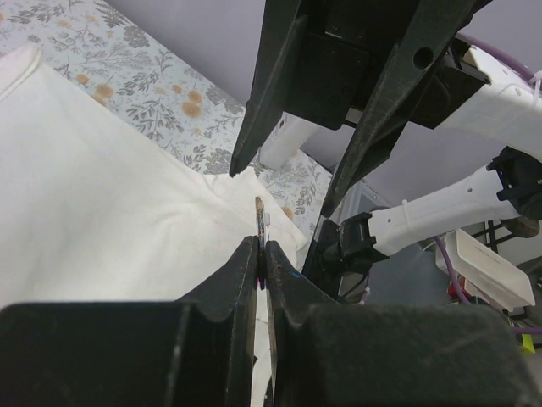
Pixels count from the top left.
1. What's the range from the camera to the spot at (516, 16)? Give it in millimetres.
~507 mm
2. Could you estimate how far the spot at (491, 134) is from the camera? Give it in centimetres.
~32.1 cm
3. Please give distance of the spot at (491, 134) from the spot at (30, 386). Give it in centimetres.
~38.9 cm
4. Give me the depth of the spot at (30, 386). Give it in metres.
~0.029 m
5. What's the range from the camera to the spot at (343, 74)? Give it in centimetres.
~18.4 cm
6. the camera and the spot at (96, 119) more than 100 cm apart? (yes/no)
no
